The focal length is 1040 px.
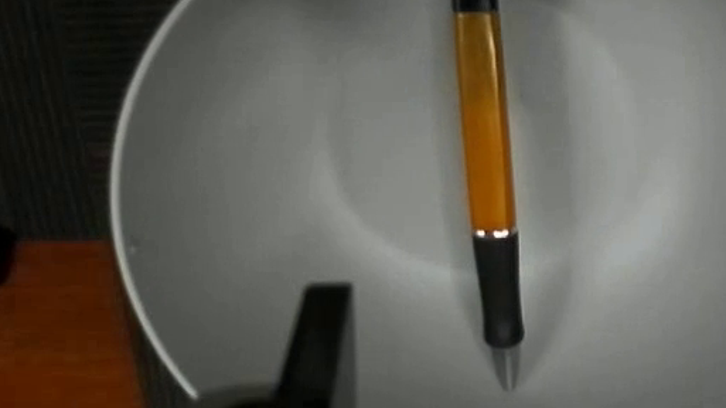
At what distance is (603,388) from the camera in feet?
0.958

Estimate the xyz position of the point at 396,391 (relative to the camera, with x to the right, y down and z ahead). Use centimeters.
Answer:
(1.0, 5.4, 29.7)

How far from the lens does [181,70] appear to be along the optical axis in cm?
23.9

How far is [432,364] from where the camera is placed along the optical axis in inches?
11.90

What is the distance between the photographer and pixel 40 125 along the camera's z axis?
44.97 inches

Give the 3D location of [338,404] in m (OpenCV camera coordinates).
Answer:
(-0.003, 0.026, 0.133)

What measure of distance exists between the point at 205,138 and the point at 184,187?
1.3cm

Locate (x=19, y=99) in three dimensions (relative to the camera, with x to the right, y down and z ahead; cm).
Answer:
(-36.3, -11.0, 113.1)

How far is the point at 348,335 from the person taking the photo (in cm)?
14.4

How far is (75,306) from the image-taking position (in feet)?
4.074

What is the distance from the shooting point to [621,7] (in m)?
0.269

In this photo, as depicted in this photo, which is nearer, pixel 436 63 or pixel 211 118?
pixel 211 118

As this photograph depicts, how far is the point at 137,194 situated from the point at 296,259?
0.059m

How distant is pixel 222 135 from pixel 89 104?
0.897m

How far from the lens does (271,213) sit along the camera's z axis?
0.944 ft

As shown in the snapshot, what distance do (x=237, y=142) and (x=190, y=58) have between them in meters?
0.040

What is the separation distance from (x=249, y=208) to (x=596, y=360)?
10.9 cm

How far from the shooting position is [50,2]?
1078 mm

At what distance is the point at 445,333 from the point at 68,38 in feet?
2.879
